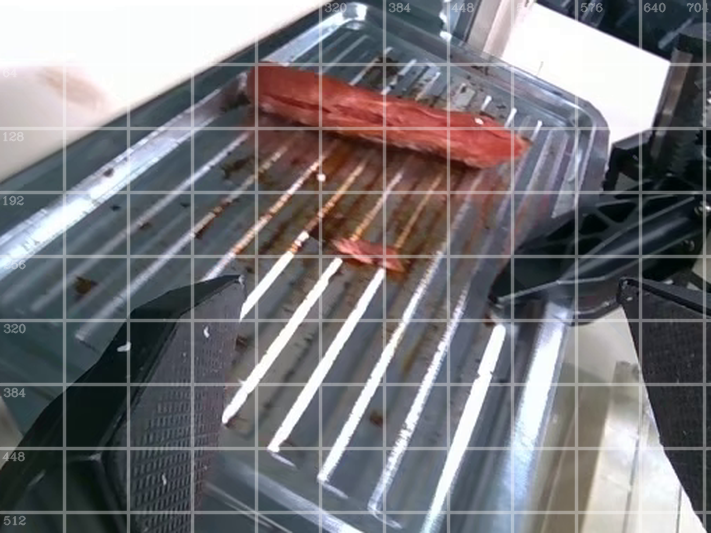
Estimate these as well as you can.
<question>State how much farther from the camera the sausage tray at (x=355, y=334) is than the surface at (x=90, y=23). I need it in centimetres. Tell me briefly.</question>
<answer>Just about 9.5 centimetres.</answer>
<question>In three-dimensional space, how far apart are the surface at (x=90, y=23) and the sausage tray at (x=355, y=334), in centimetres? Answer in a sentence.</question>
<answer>I'd say 11.3 centimetres.</answer>
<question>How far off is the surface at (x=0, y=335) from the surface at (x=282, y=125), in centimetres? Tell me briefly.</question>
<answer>Roughly 12.3 centimetres in a straight line.</answer>
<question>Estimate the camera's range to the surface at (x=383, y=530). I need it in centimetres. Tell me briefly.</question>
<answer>Somewhere near 12.7 centimetres.</answer>
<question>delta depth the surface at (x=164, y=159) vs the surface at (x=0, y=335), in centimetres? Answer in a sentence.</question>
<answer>My estimate is 5.2 centimetres.</answer>
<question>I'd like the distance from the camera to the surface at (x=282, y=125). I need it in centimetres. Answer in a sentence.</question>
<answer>The surface at (x=282, y=125) sits about 21.9 centimetres away.</answer>
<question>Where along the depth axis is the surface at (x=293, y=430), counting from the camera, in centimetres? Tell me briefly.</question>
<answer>Maybe 14.2 centimetres.</answer>
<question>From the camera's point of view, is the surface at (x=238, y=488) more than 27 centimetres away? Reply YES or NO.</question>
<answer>NO</answer>
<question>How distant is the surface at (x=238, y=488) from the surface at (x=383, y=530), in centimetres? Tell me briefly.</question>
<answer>~3.5 centimetres</answer>
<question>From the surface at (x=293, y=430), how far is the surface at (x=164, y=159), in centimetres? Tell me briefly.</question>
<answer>Best guess: 10.6 centimetres.</answer>
